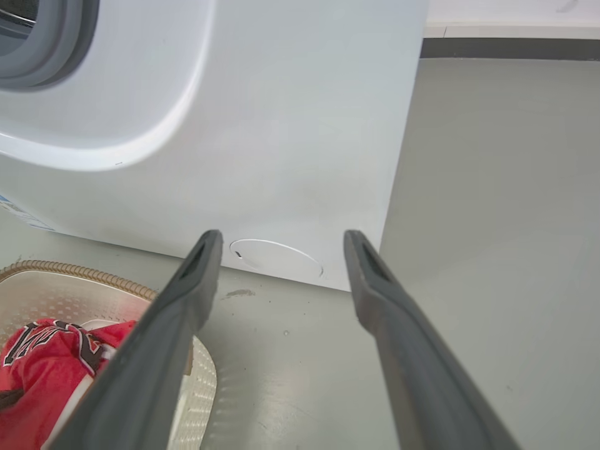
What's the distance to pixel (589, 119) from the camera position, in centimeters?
~54.6 cm

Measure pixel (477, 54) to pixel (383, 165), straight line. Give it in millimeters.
~674 mm

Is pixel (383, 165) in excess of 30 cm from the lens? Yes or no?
No

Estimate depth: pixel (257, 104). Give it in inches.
~6.8 in

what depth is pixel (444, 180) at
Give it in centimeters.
~51.8 cm

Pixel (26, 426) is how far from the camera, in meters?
~0.279 m

